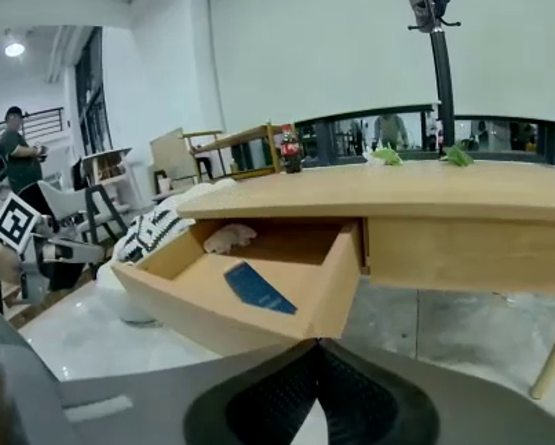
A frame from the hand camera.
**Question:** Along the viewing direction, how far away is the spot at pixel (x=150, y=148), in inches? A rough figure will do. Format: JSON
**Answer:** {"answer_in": 86}

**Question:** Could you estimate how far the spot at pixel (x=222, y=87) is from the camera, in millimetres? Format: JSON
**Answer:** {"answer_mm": 1688}

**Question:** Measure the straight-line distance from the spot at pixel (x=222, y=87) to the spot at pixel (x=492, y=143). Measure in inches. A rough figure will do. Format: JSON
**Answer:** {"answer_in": 84}

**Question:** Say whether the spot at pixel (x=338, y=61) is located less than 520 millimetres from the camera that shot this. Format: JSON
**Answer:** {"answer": false}

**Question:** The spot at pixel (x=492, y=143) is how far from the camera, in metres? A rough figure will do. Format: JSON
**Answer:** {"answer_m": 0.86}

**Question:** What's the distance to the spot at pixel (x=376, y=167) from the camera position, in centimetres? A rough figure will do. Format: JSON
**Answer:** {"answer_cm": 49}

